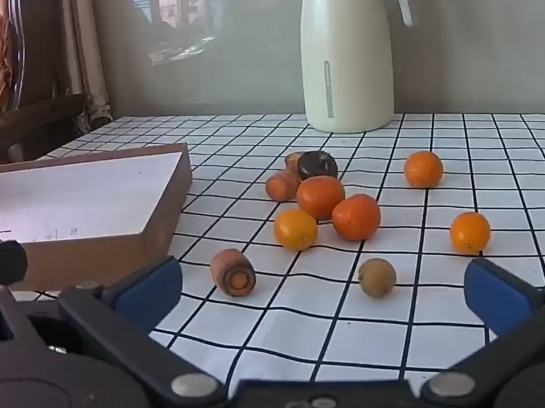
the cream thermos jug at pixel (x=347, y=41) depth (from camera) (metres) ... 0.571
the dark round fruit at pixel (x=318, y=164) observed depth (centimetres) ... 44.1
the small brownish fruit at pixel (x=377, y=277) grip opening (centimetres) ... 2.5
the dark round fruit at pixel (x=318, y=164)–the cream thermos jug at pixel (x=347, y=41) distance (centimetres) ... 21.0
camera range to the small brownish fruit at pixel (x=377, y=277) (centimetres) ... 26.9
